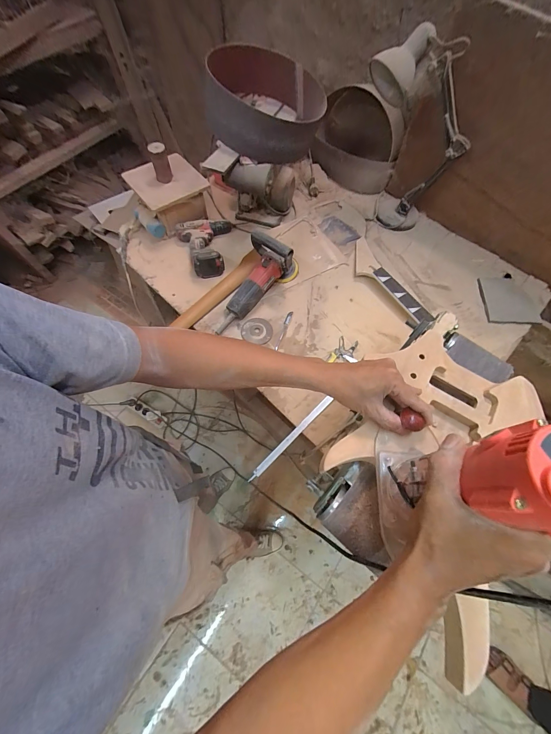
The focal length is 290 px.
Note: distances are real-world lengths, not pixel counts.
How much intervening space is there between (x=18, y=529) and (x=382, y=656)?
28.8cm

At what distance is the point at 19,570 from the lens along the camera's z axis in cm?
19.0

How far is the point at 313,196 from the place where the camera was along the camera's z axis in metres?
1.061

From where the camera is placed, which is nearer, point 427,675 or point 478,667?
point 478,667

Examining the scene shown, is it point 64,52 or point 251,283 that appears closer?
point 251,283

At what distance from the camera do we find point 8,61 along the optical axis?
38.69 inches

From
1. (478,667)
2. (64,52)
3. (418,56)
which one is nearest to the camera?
(478,667)

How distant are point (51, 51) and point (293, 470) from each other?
6.650 ft

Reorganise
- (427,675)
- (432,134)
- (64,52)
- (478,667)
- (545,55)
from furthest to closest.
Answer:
(64,52)
(427,675)
(432,134)
(545,55)
(478,667)

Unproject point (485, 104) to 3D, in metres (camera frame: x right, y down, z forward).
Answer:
(0.501, -0.627, 0.690)

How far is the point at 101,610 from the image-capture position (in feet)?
0.837

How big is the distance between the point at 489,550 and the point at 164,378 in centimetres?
36.1

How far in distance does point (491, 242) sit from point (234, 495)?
1347 millimetres

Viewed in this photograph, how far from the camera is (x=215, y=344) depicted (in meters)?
0.371

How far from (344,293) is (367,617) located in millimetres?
782

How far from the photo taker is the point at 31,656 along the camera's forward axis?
179mm

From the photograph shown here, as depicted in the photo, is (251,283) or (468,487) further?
(251,283)

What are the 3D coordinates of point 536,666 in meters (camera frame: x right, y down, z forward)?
(0.942, 1.083, 1.043)

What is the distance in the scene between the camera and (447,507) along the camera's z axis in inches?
9.30

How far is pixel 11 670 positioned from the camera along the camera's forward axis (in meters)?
0.165

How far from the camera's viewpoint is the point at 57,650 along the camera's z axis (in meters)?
0.199

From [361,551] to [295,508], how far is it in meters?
0.946

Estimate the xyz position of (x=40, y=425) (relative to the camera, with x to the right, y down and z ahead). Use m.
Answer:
(-0.192, 0.048, 0.237)
